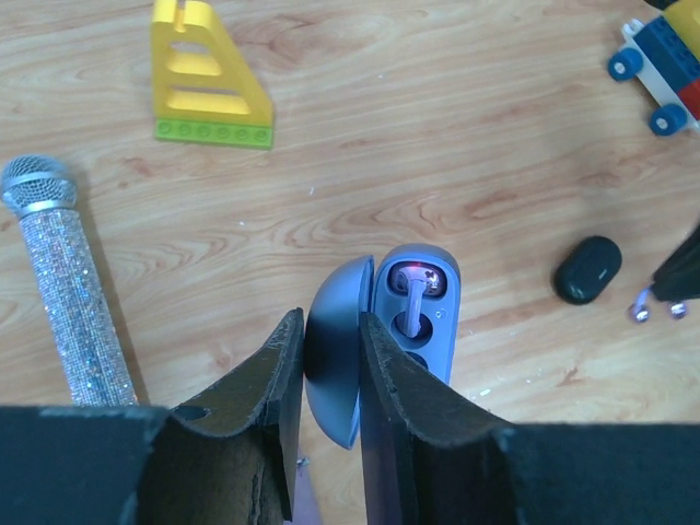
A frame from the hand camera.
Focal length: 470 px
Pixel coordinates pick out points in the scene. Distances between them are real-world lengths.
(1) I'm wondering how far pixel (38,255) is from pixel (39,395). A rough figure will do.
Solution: Around 11 centimetres.
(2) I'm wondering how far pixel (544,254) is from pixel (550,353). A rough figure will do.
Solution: Around 9 centimetres.
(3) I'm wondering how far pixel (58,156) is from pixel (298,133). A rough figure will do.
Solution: Around 20 centimetres.
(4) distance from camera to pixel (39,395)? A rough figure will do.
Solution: Around 35 centimetres.
